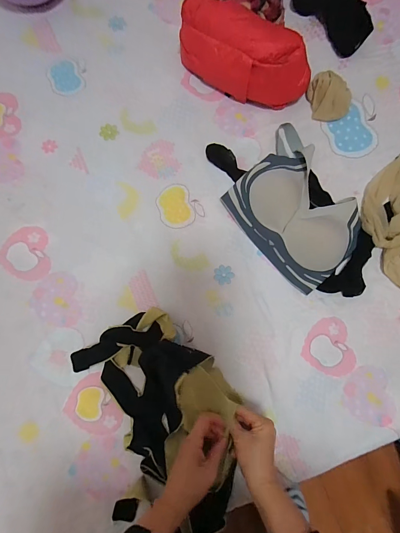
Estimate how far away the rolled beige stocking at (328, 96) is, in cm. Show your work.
Opposite edges: (328, 70), (328, 122)
True size ≈ 10.5 cm
Apparent size = 122 - 70 = 52 px
Focal length ≈ 290 px
Distance = focal length × true size / apparent size = 290 × 10.5 / 52 = 58.6 cm
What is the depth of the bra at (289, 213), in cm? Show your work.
Opposite edges: (254, 165), (345, 261)
True size ≈ 25.5 cm
Apparent size = √((345 - 254)² + (261 - 165)²) = 132 px
Distance = focal length × true size / apparent size = 290 × 25.5 / 132 = 56.0 cm
